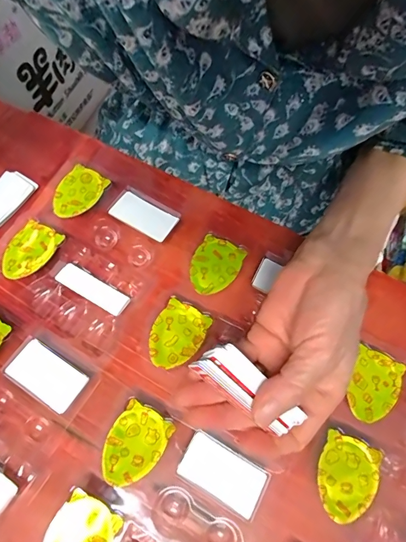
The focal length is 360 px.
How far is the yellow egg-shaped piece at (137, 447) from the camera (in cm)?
25.1
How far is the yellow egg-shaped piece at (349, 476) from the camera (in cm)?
24.4
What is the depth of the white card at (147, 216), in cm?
31.9
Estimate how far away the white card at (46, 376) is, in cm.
27.0
